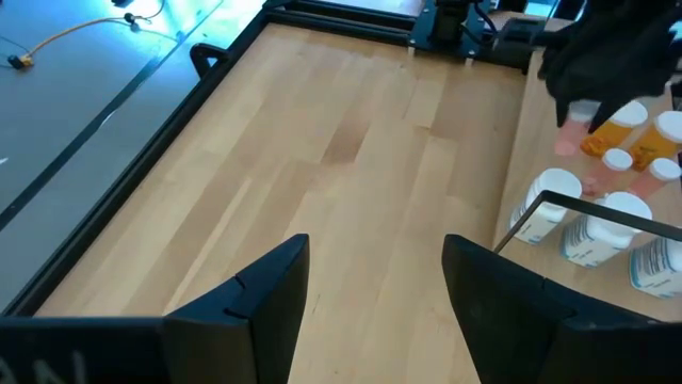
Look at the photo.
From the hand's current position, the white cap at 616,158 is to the right.
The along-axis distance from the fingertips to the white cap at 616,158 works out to 268 mm.
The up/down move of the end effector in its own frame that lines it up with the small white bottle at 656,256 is 113 mm down.
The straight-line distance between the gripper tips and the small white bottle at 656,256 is 368 mm.
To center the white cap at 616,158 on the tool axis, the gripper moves 286 mm right and 34 mm down.
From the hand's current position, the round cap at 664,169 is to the right.
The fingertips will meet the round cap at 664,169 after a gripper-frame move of 328 mm right, 42 mm down and 254 mm forward.
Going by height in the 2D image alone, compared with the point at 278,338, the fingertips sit higher.
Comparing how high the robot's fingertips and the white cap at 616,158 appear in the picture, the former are lower.
